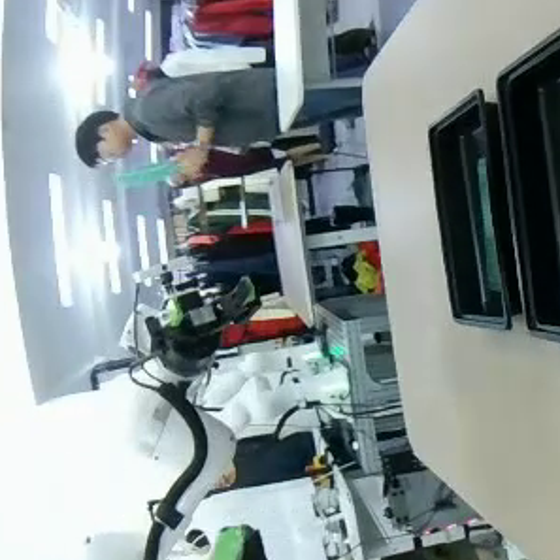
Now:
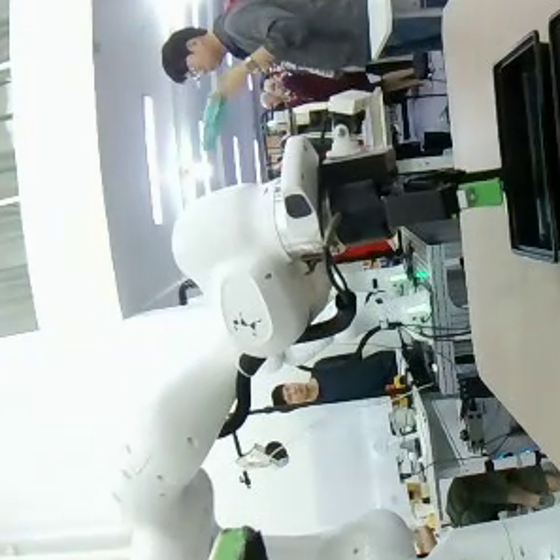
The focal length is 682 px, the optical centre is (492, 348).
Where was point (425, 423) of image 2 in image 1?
[349, 503]
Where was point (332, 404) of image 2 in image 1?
[251, 488]
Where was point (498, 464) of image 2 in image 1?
[426, 540]
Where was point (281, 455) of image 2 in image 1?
[203, 542]
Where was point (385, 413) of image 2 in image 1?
[307, 495]
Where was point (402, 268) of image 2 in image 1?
[316, 346]
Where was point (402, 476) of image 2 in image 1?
[329, 558]
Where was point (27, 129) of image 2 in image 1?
out of view
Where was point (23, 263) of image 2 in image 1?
out of view
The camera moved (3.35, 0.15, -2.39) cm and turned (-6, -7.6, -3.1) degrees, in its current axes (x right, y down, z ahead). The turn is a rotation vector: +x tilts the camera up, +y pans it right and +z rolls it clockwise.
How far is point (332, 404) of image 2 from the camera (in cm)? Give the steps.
Match in image 1: (251, 488)
Lens distortion: too large to triangulate
Depth ≈ 315.2 cm
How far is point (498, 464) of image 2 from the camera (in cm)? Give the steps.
Match in image 1: (426, 540)
Lens distortion: too large to triangulate
Depth ≈ 282.6 cm
